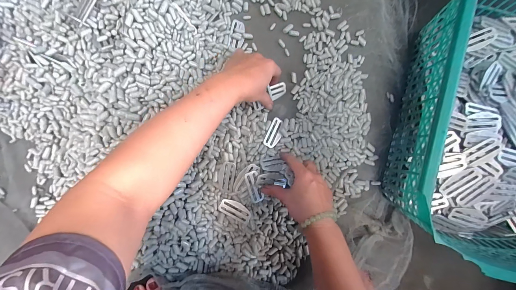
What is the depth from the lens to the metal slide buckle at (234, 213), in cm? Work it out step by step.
Edge pixels: (220, 202), (250, 218)
Physical span parallel to the image plane ~ 6.2 cm
Span in the image = sqrt((250 - 220)**2 + (218 - 202)**2) = 34 px
Focal length ~ 230 px
Depth = focal length * physical span / span in the image = 230 * 6.2 / 34 = 41.9 cm
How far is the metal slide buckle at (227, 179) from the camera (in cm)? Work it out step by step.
Edge pixels: (229, 162), (224, 191)
Physical span parallel to the image plane ~ 5.4 cm
Span in the image = sqrt((229 - 224)**2 + (191 - 162)**2) = 29 px
Depth = focal length * physical span / span in the image = 230 * 5.4 / 29 = 42.8 cm
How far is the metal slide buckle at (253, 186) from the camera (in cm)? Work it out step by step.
Edge pixels: (250, 171), (257, 203)
Physical span parallel to the image plane ~ 5.6 cm
Span in the image = sqrt((257 - 250)**2 + (203 - 171)**2) = 33 px
Depth = focal length * physical span / span in the image = 230 * 5.6 / 33 = 39.0 cm
